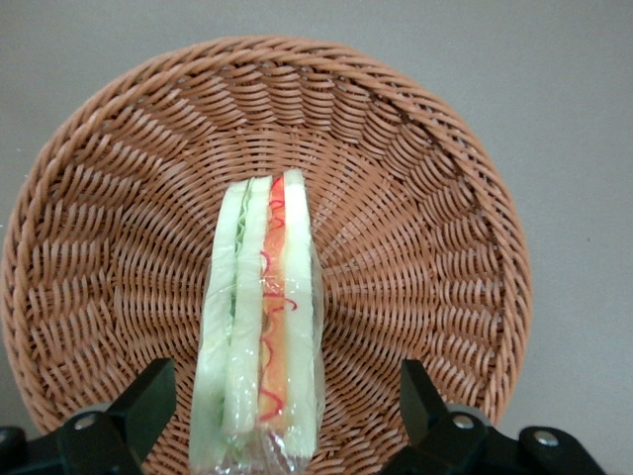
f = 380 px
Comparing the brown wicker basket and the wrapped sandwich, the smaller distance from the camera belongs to the wrapped sandwich.
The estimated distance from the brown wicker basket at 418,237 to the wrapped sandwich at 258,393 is 15.0 cm.
